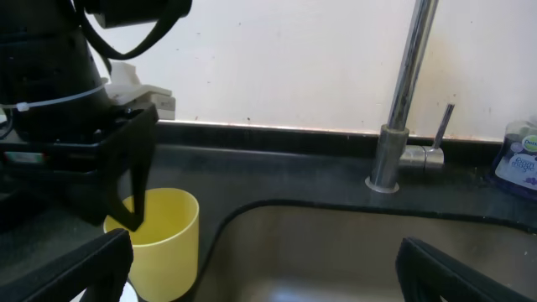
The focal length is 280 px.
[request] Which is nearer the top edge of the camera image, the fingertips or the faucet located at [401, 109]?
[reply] the faucet located at [401, 109]
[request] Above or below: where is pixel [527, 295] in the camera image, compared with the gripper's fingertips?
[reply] below
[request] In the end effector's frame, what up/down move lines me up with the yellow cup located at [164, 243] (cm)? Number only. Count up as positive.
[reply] -8.3
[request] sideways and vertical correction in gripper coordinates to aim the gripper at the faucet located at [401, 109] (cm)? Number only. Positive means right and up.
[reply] +17.4, -4.8
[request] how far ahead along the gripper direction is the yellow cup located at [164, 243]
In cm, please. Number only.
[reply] 7.4
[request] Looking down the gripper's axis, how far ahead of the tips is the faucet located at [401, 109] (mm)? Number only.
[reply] 281
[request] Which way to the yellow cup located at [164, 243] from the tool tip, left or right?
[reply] left
